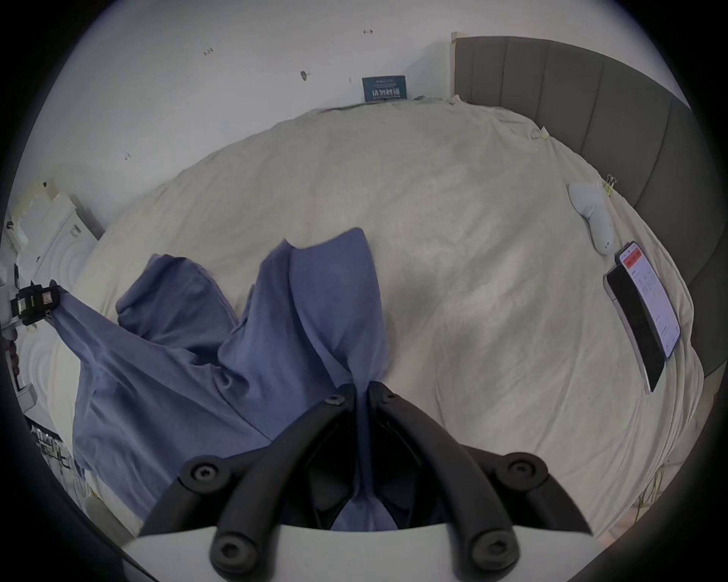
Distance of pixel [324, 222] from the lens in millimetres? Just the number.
209
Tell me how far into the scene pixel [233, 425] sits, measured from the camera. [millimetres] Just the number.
125
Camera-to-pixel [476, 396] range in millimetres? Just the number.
118
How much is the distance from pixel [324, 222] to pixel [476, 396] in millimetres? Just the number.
202
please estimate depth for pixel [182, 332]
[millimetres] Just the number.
173
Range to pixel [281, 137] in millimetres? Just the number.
448
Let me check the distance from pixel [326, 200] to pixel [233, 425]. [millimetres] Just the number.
238
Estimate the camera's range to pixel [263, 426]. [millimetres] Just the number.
123
